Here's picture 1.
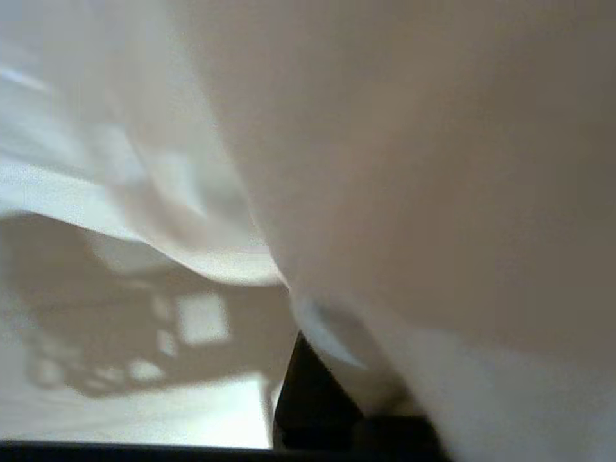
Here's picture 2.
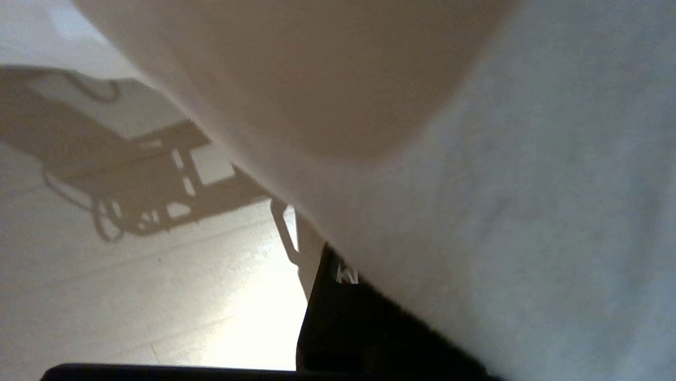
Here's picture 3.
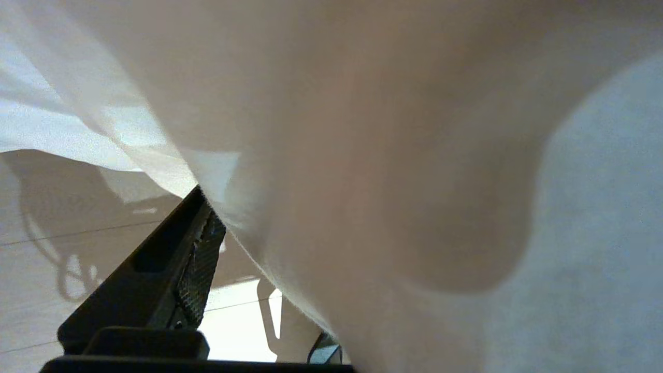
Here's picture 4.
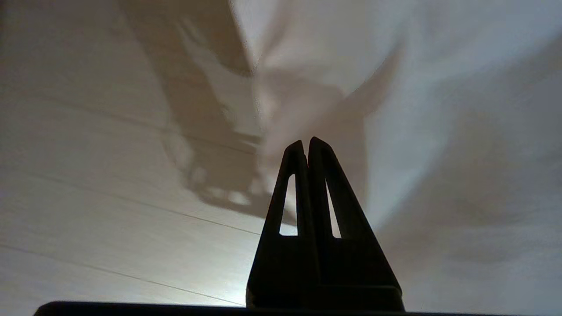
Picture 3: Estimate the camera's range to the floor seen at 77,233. ~63.3 centimetres
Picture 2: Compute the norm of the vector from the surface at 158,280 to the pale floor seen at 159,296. ~3.7 centimetres
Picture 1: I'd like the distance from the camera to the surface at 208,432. ~70.1 centimetres
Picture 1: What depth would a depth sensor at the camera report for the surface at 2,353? ~67.7 centimetres
